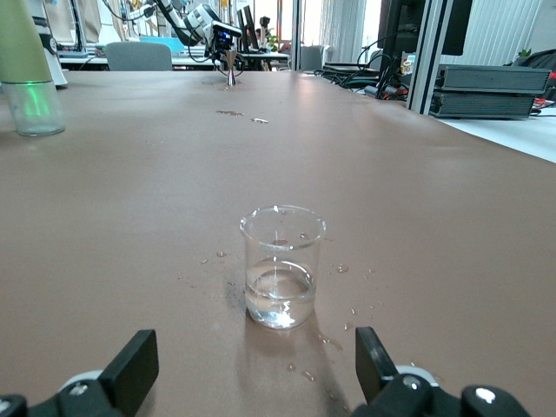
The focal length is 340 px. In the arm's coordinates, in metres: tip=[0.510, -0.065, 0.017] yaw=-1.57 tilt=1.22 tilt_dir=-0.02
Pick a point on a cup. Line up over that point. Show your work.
Cup: pixel (282, 234)
Where the gripper would land: (257, 377)
Gap right in the image ≈ 0.014 m
Gap up in the image ≈ 0.081 m
Image right, in the arm's axes = (cos(yaw), sin(yaw)) = (cos(-1.57), sin(-1.57)) = (0.001, -1.000)
Image up, in the arm's axes = (-sin(yaw), cos(yaw)) = (1.000, 0.001)
Move = gap right · image right + gap up · image up = 0.014 · (0.001, -1.000) + 0.081 · (1.000, 0.001) = (0.081, -0.014) m
Target = tip + move = (0.510, -0.065) + (0.081, -0.014) = (0.591, -0.079) m
Distance to move = √(0.081² + (-0.014)²) = 0.082 m
Already lined up (within 0.02 m)? 0.082 ≥ 0.02, so no
